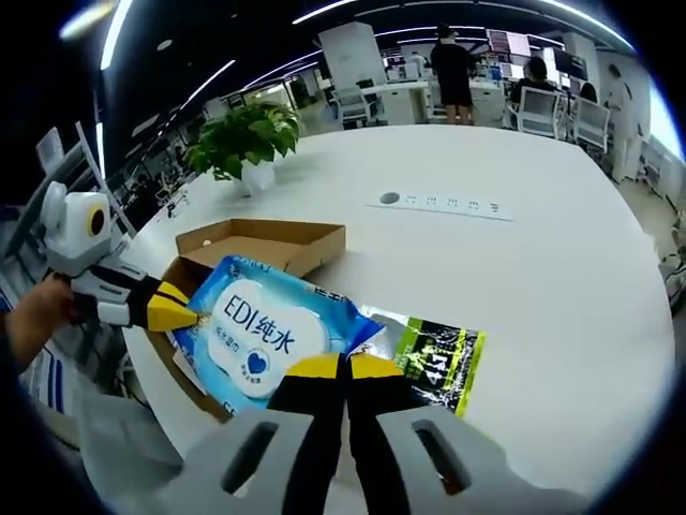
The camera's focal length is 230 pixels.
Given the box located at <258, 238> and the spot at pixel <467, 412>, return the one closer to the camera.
the spot at pixel <467, 412>
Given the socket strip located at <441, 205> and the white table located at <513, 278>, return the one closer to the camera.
the white table
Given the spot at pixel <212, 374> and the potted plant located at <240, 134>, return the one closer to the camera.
the spot at pixel <212, 374>
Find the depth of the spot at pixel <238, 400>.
116 millimetres
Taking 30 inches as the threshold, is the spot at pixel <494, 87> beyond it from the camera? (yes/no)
yes
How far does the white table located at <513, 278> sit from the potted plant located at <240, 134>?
692 millimetres
